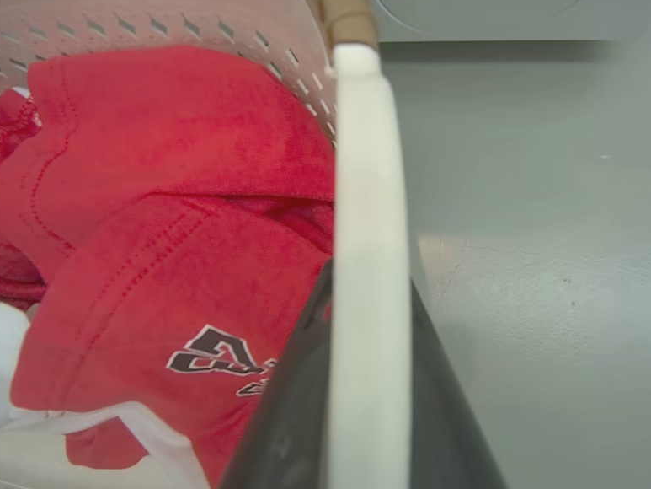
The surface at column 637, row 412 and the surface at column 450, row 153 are 179 mm apart.
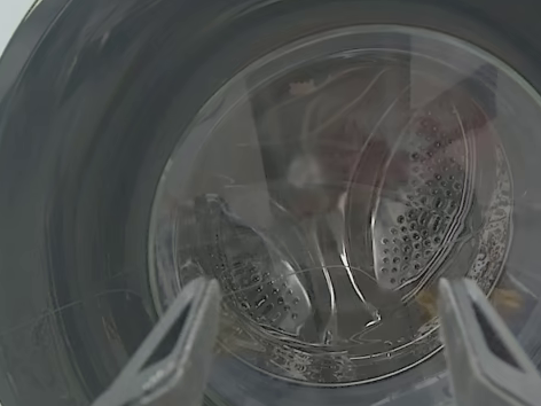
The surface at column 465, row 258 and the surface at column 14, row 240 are 291 mm apart.
